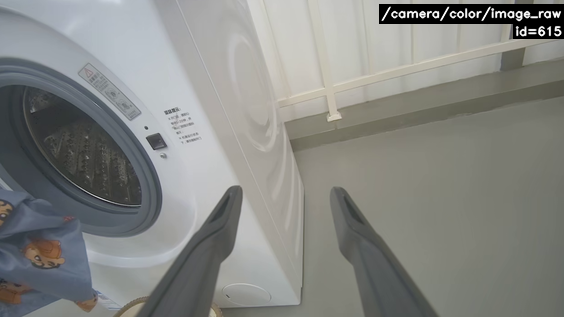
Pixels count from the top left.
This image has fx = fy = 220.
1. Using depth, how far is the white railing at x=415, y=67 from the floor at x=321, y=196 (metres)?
0.774
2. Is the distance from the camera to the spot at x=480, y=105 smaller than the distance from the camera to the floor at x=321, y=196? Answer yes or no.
no
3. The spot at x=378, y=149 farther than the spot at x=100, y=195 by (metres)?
0.457
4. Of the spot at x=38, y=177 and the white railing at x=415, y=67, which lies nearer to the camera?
spot at x=38, y=177
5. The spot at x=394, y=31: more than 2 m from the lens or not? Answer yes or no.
no
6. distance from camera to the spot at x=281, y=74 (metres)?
1.167
